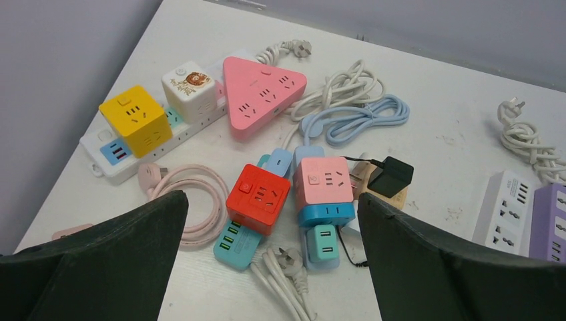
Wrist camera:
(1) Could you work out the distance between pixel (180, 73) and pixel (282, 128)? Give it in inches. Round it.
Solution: 7 inches
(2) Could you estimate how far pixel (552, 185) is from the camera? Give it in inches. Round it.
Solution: 19 inches
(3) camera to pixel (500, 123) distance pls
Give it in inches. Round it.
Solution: 22 inches
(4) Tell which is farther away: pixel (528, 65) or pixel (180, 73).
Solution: pixel (528, 65)
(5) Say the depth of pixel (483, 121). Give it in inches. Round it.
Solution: 22 inches
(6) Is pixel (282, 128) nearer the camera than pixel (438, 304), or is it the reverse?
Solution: pixel (438, 304)
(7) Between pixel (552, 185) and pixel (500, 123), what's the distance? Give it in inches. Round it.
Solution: 6 inches
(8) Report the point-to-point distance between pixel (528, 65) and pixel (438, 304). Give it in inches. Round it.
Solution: 32 inches
